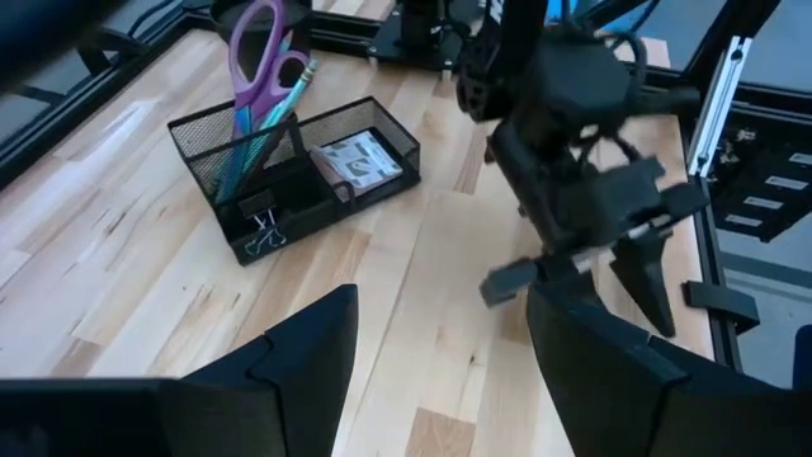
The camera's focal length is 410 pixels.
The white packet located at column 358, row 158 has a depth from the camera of 17.9 in.
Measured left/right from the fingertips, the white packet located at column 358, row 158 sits 2.6 in left.
